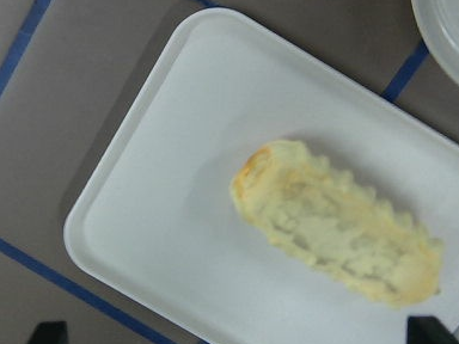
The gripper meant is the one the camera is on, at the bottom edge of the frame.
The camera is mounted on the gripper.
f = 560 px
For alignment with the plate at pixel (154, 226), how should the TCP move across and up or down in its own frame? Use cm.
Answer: 4.1 to the left, 4.3 down
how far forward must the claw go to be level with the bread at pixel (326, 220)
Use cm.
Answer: 19.8
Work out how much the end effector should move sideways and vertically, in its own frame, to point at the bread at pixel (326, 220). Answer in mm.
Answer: 74 to the right, 22 down
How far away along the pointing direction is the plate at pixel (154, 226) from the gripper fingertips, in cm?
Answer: 25.4
